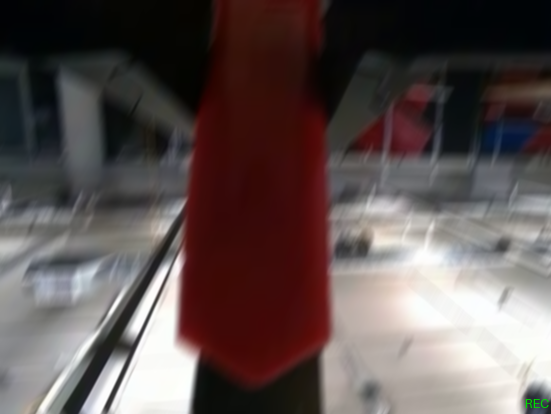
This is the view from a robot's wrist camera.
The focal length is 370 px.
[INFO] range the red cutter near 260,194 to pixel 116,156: 5.55 metres
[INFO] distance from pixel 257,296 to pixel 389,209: 4.81 metres
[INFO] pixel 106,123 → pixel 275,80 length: 5.49 metres
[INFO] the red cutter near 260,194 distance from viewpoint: 0.07 metres
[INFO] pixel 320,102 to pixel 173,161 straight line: 5.26 metres
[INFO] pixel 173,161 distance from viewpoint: 5.12 metres
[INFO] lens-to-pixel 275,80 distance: 0.08 metres
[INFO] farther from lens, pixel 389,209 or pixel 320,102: pixel 389,209
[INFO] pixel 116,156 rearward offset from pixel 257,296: 5.08 metres
